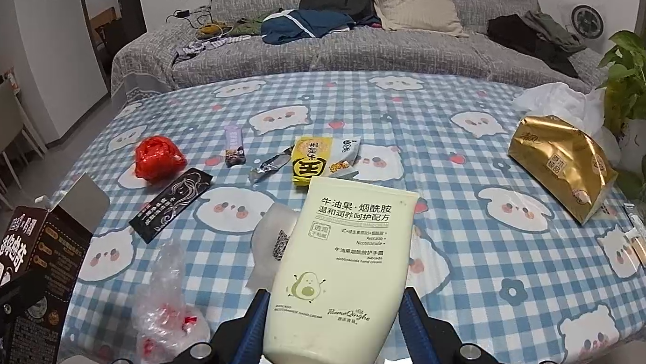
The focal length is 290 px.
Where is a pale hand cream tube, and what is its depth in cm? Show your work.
Position in the image: (340, 282)
Endpoints: (273, 284), (395, 316)
Size in pixels = sqrt((395 - 273)**2 + (316 - 284)**2) = 126 px
Actual size ~ 5.1 cm
Depth = focal length * actual size / size in pixels = 290 * 5.1 / 126 = 11.7 cm
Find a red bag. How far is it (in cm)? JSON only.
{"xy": [158, 157], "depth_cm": 31.6}
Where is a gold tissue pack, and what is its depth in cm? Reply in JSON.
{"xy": [568, 163], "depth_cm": 28.2}
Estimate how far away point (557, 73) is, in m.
0.89
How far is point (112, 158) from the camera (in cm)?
40.9
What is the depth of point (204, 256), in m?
0.27
